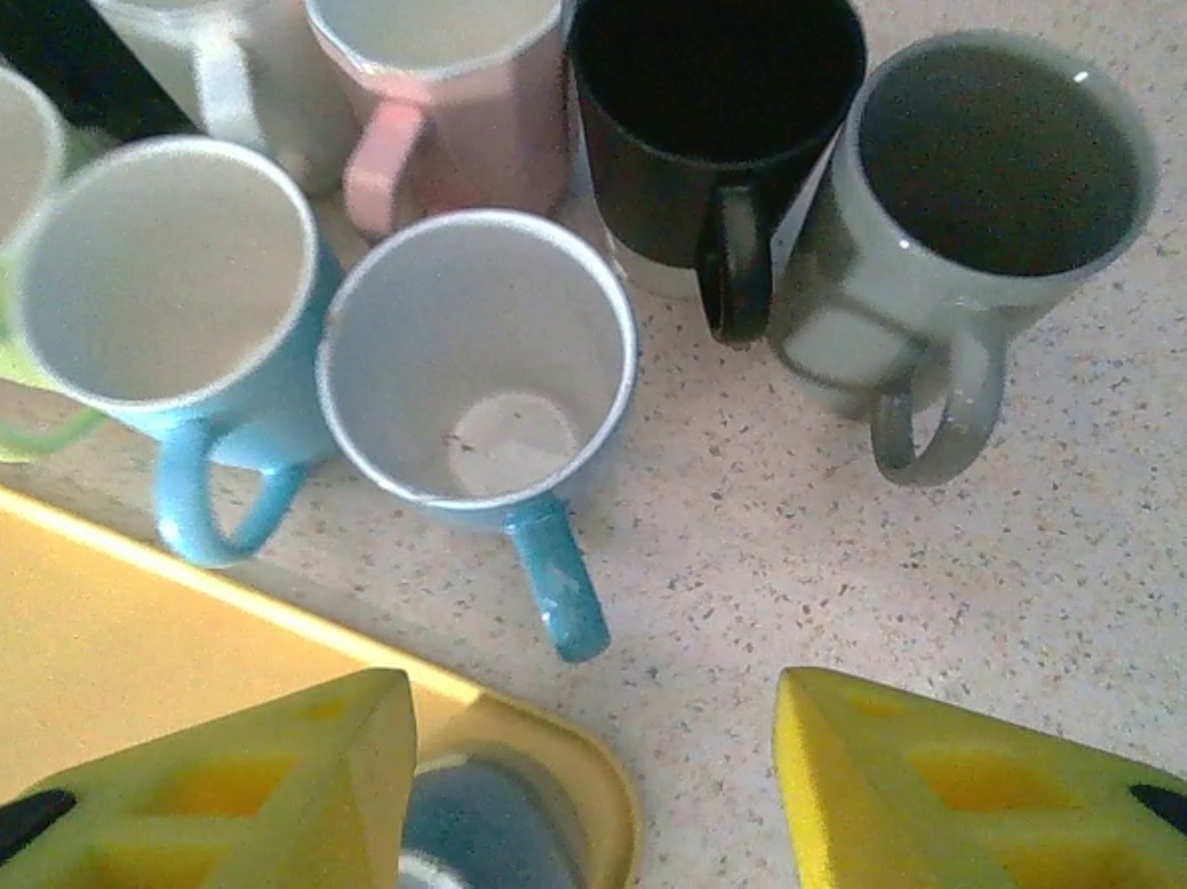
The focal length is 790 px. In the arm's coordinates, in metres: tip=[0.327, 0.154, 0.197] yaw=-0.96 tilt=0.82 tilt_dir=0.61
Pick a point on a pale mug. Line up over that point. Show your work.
Pale mug: pixel (443, 23)
Spot straight below the gripper: (594, 712)
Error right in the picture ≈ -0.048 m
Error up in the picture ≈ 0.214 m
Picture right, in the arm's axes = (cos(yaw), sin(yaw)) = (cos(-0.96), sin(-0.96)) = (0.574, -0.819)
Picture up, in the arm's axes = (-sin(yaw), cos(yaw)) = (0.819, 0.574)
Move = error right * picture right + error up * picture up = -0.048 * (0.574, -0.819) + 0.214 * (0.819, 0.574) = (0.148, 0.162) m
New position = tip + move = (0.327, 0.154) + (0.148, 0.162) = (0.475, 0.316) m
Distance to move = sqrt(0.148^2 + 0.162^2) = 0.219 m
Lined up before the move (within 0.02 m)? 0.219 >= 0.02, so no
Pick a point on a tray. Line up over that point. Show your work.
Tray: pixel (87, 647)
Spot straight below the gripper: (594, 712)
Error right in the picture ≈ -0.179 m
Error up in the picture ≈ 0.022 m
Picture right, in the arm's axes = (cos(yaw), sin(yaw)) = (cos(-0.96), sin(-0.96)) = (0.574, -0.819)
Picture up, in the arm's axes = (-sin(yaw), cos(yaw)) = (0.819, 0.574)
Move = error right * picture right + error up * picture up = -0.179 * (0.574, -0.819) + 0.022 * (0.819, 0.574) = (-0.085, 0.159) m
New position = tip + move = (0.327, 0.154) + (-0.085, 0.159) = (0.242, 0.313) m
Distance to move = sqrt((-0.085)^2 + 0.159^2) = 0.180 m
Lined up before the move (within 0.02 m)? 0.180 >= 0.02, so no
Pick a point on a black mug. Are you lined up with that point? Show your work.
Black mug: pixel (719, 49)
Spot straight below the gripper: (594, 712)
Error right in the picture ≈ 0.045 m
Error up in the picture ≈ 0.208 m
Picture right, in the arm's axes = (cos(yaw), sin(yaw)) = (cos(-0.96), sin(-0.96)) = (0.574, -0.819)
Picture up, in the arm's axes = (-sin(yaw), cos(yaw)) = (0.819, 0.574)
Move = error right * picture right + error up * picture up = 0.045 * (0.574, -0.819) + 0.208 * (0.819, 0.574) = (0.196, 0.083) m
New position = tip + move = (0.327, 0.154) + (0.196, 0.083) = (0.523, 0.237) m
Distance to move = sqrt(0.196^2 + 0.083^2) = 0.213 m
Lined up (within 0.02 m)? 0.213 >= 0.02, so no
